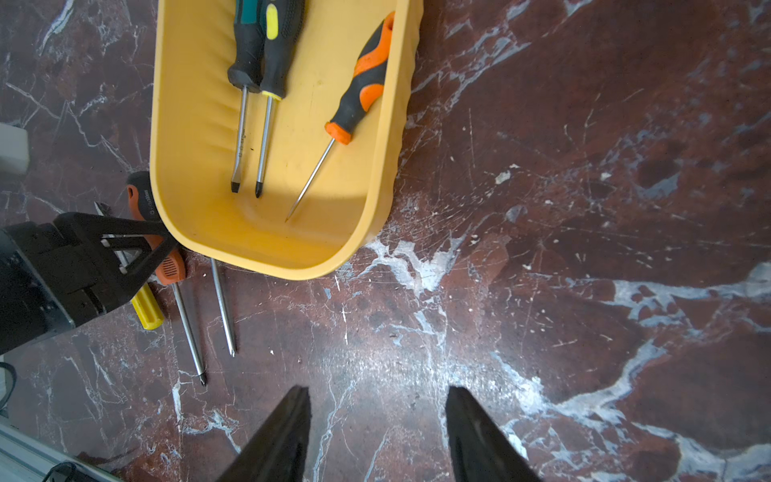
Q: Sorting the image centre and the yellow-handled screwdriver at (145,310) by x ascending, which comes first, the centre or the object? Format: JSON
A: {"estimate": "the object"}
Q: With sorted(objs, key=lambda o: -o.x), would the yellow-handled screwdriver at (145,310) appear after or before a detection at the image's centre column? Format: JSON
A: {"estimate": "after"}
